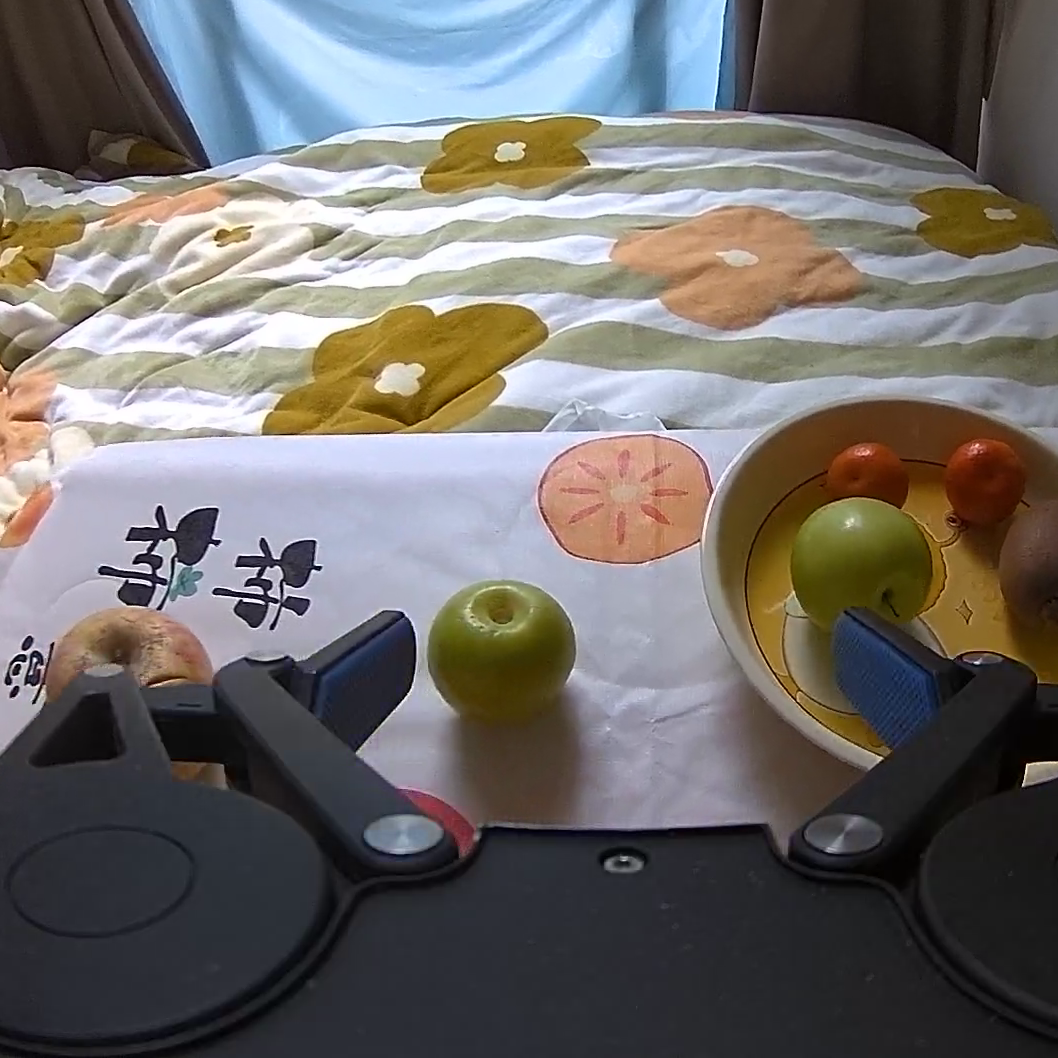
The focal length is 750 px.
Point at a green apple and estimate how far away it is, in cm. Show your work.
Position in the image: (499, 649)
Opposite edges: (501, 580), (501, 720)
Size in the image = 720 - 580 = 140 px
Real size: about 5.0 cm
Distance from the camera = focal length * real size / size in the image = 750 * 5.0 / 140 = 26.8 cm
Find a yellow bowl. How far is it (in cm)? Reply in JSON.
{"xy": [766, 491], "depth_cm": 32.9}
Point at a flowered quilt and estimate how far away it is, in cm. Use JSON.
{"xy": [694, 270], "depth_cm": 84.9}
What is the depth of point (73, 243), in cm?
94.2
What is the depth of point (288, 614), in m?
0.304
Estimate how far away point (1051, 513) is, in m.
0.286
